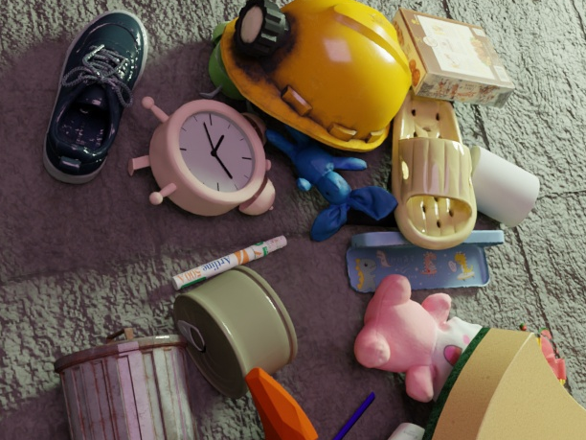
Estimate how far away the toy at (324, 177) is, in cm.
108.3
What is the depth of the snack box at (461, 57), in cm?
122.9
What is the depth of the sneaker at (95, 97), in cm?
99.7
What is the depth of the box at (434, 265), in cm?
113.3
